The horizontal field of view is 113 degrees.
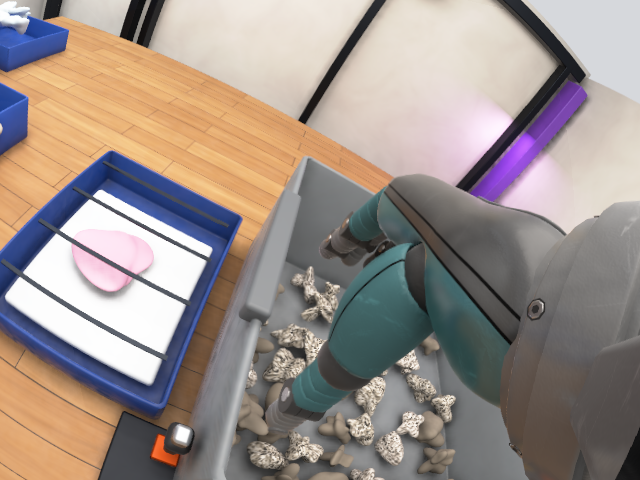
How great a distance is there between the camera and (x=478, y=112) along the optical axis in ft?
6.569

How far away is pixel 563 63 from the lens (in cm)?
156.0

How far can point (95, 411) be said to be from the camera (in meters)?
0.487

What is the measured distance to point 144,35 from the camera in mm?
1730

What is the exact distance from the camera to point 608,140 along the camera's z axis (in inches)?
53.97

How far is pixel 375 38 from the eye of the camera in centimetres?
178.5

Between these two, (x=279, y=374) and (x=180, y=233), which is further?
(x=180, y=233)

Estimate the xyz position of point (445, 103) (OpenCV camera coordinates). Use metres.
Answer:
(0.870, -0.946, 2.002)

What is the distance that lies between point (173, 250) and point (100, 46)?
1.659 meters

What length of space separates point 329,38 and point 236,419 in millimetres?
2123

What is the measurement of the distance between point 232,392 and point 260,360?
0.460m

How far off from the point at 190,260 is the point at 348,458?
2.103ft

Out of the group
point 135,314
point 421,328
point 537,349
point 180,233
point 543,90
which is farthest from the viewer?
point 543,90

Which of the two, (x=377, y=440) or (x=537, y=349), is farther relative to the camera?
(x=377, y=440)

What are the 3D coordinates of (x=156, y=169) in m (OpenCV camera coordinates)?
(-0.584, -0.252, 1.043)

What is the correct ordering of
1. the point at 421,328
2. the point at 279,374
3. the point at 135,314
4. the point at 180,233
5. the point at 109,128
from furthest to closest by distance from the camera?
the point at 109,128 → the point at 180,233 → the point at 279,374 → the point at 135,314 → the point at 421,328

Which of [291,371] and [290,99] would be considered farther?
[290,99]

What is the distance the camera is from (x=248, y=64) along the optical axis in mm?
1961

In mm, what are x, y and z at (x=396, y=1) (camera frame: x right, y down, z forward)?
(477, -1487, 1609)

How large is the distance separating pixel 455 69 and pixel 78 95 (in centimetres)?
218.1

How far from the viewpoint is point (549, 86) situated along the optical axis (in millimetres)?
1702

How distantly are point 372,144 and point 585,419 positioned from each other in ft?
7.819

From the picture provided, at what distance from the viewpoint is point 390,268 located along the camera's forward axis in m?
0.090
